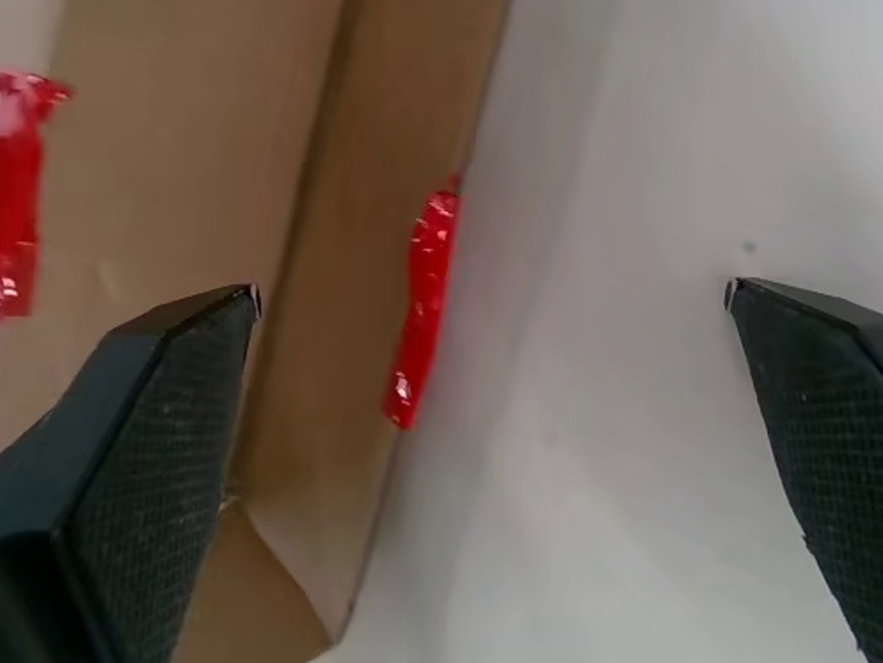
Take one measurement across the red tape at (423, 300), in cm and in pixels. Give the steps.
Actual span: about 4.6 cm
Endpoints: (403, 429), (441, 191)
Apparent span = sqrt((441 - 403)^2 + (429 - 191)^2) = 241 px
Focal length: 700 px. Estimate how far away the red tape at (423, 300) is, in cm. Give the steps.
Distance = focal length * actual span / apparent span = 700 * 4.6 / 241 = 13.4 cm
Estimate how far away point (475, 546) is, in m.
0.14
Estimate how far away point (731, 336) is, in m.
0.11
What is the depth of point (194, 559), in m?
0.08
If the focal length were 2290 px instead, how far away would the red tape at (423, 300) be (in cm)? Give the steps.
Distance = focal length * actual span / apparent span = 2290 * 4.6 / 241 = 43.7 cm
